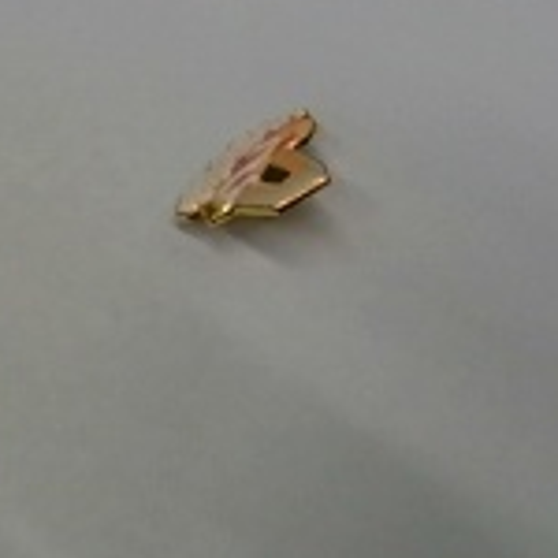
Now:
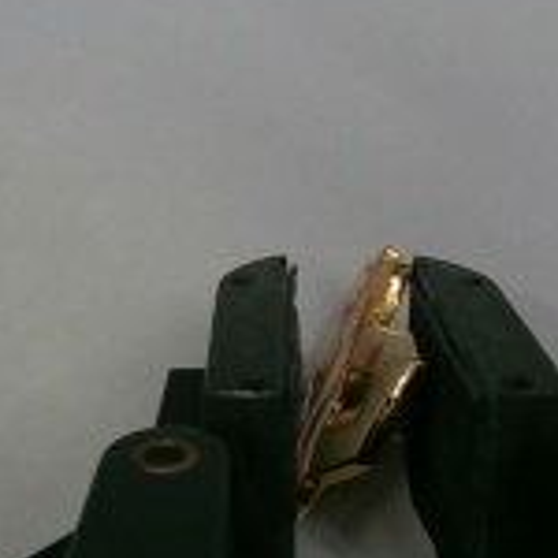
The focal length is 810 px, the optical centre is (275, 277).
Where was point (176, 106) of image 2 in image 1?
[103, 13]
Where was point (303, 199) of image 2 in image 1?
[178, 61]
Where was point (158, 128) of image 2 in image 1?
[90, 25]
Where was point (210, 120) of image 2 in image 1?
[124, 21]
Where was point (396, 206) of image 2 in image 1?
[237, 64]
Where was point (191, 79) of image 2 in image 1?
out of view
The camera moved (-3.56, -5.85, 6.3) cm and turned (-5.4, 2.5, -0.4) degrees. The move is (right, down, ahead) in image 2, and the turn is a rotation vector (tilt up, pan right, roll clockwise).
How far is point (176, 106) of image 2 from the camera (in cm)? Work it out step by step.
In image 1: (103, 13)
Lens distortion: small
Without the rotation = (103, 13) rotated by (5.4, -2.5, 0.4) degrees = (61, -79)
Disparity in y = -79 - 106 = -185 px
Pixels from centre = -79 - 277 = -356 px
Depth = (focal length × move down - pixels from centre × move ahead) / disparity = (810 × (-5.85) - (-356) × 6.3) / (-185) = (-4738.5 - (-2242.8)) / (-185) = -2495.7 / (-185) = 13.5 cm
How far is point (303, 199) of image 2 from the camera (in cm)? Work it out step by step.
In image 1: (178, 61)
Lens distortion: small
Without the rotation = (178, 61) rotated by (5.4, -2.5, 0.4) degrees = (140, -26)
Disparity in y = -26 - 199 = -225 px
Pixels from centre = -26 - 277 = -303 px
Depth = (focal length × move down - pixels from centre × move ahead) / disparity = (810 × (-5.85) - (-303) × 6.3) / (-225) = (-4738.5 - (-1908.9)) / (-225) = -2829.6 / (-225) = 12.6 cm
